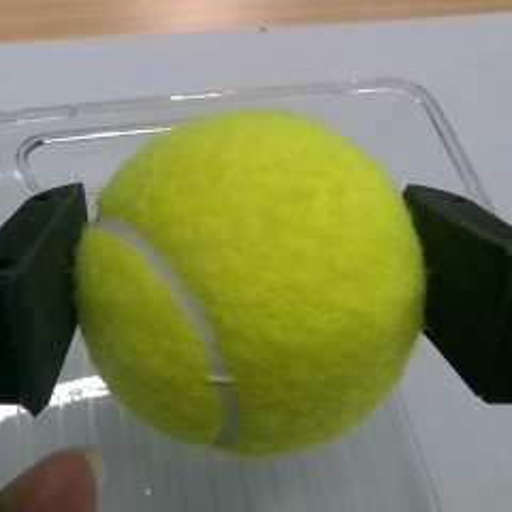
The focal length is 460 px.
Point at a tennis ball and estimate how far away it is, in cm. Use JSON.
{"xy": [248, 265], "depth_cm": 7.5}
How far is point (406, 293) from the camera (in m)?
0.085
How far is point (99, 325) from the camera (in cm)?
8.9
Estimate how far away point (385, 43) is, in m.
0.260
